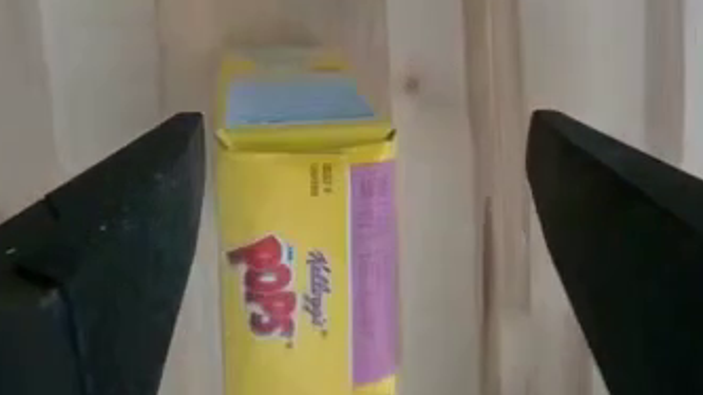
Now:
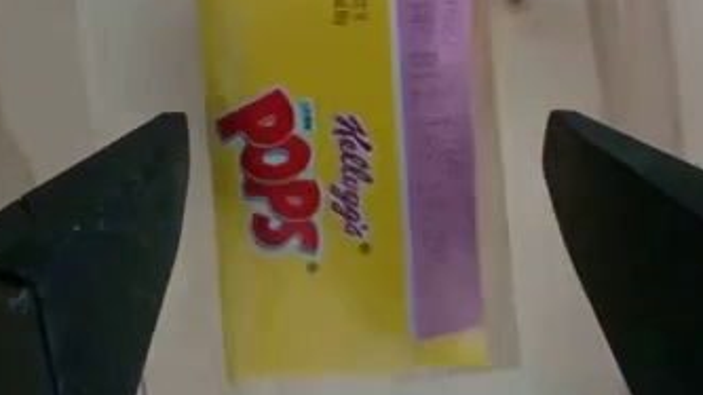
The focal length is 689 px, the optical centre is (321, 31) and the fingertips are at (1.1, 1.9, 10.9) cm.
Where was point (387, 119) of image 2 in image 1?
[341, 252]
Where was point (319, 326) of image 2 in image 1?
[292, 382]
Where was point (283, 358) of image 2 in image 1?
out of view
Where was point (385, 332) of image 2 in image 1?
[334, 384]
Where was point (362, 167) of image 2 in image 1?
[324, 283]
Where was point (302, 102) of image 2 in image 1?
[288, 243]
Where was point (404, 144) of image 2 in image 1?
[351, 267]
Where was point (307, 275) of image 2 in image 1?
[285, 351]
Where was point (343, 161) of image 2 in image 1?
[312, 279]
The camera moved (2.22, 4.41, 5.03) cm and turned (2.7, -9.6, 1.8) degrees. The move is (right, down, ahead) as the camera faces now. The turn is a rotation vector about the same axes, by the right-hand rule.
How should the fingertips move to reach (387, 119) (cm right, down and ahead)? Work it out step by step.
Match in image 1: (341, 252)
Lens distortion: small
With the camera's turn undone = (341, 252) rotated by (-2.7, 9.6, -1.8) degrees = (467, 291)
Disparity in y = 291 - 119 = 172 px
Pixels from centre = 291 - 31 = 260 px
Depth = (focal length × move down - pixels from centre × move ahead) / disparity = (689 × 4.41 - 260 × 5.03) / 172 = (3038.49 - 1307.8) / 172 = 1730.69 / 172 = 10.1 cm
Right of the camera = (x - centre x) × depth / focal length = (387 - 321) × 10.1 / 689 = 1.0 cm
Down from the camera = (y - centre y) × depth / focal length = (119 - 31) × 10.1 / 689 = 1.3 cm
Offset = (right, down, depth) - fingertips = (1.0, 1.3, 10.1) - (1.1, 1.9, 10.9) = (-0.1, -0.6, -0.8) cm
Would the fingertips close on that exact spot? yes
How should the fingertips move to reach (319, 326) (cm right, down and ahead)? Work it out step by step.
Match in image 1: (292, 382)
Lens distortion: small
With the camera's turn undone = (292, 382) rotated by (-2.7, 9.6, -1.8) degrees = (421, 426)
Disparity in x = 421 - 319 = 102 px
Pixels from centre = 421 - 321 = 100 px
Depth = (focal length × move right - pixels from centre × move ahead) / disparity = (689 × 2.22 - 100 × 5.03) / 102 = (1529.58 - 503) / 102 = 1026.58 / 102 = 10.1 cm
Right of the camera = (x - centre x) × depth / focal length = (319 - 321) × 10.1 / 689 = 0.0 cm
Down from the camera = (y - centre y) × depth / focal length = (326 - 31) × 10.1 / 689 = 4.3 cm
Offset = (right, down, depth) - fingertips = (0.0, 4.3, 10.1) - (1.1, 1.9, 10.9) = (-1.1, 2.4, -0.8) cm
Would the fingertips close on that exact spot? no
